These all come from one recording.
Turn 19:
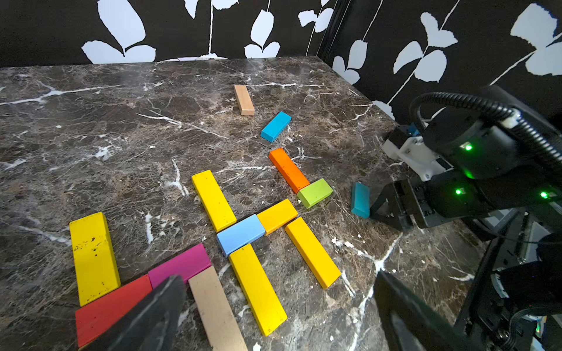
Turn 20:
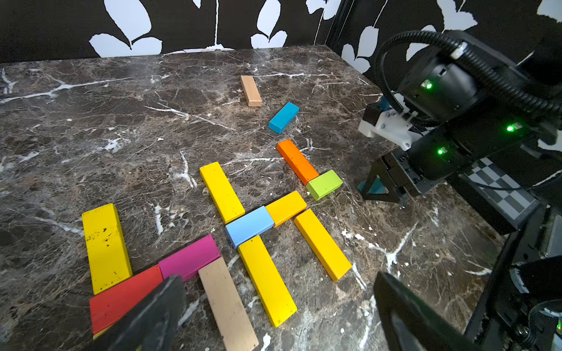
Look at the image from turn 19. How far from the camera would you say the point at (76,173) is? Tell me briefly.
It's 26.9 cm away.
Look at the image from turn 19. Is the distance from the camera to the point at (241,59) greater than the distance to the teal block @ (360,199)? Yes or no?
Yes
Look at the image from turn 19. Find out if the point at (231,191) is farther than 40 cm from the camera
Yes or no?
No
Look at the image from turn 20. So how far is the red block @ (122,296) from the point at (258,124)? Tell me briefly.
approx 31.6 cm
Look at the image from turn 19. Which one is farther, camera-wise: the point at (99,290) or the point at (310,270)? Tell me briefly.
It would be the point at (310,270).
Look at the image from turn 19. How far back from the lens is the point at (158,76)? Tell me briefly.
Its depth is about 44.0 cm.
